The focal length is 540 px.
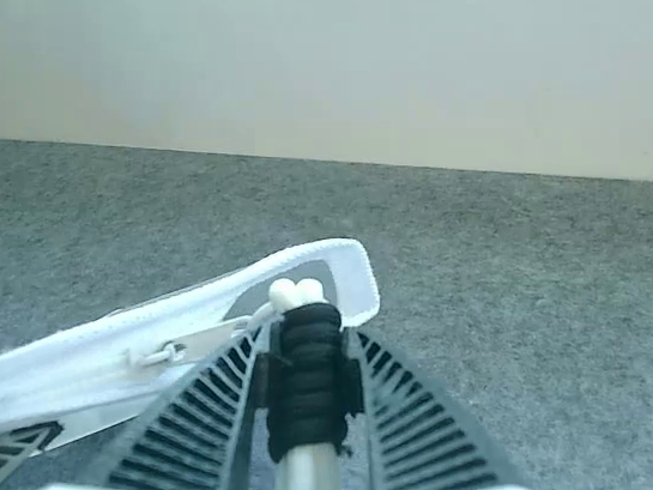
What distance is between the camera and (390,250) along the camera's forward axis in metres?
0.383

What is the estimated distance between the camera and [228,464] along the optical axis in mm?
88

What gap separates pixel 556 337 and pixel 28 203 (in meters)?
0.454

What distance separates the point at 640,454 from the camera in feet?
0.807

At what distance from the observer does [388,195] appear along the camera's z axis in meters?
0.440

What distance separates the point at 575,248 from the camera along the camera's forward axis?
14.28 inches

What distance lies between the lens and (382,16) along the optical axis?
0.399m

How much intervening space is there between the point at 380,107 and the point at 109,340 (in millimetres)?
337

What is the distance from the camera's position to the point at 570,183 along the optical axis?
1.394 ft

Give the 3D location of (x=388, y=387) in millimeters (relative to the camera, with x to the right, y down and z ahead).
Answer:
(12, 28, 105)

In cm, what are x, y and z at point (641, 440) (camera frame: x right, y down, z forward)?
(14.8, 9.2, 25.1)

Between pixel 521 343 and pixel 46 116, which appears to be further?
pixel 46 116

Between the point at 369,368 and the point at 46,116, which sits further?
the point at 46,116

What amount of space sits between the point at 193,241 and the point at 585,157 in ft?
1.045

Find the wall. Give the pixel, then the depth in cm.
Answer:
(332, 42), 42.1 cm

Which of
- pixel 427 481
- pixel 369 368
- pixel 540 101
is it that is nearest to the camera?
pixel 427 481

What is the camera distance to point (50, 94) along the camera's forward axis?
1.686 ft

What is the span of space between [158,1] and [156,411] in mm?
417
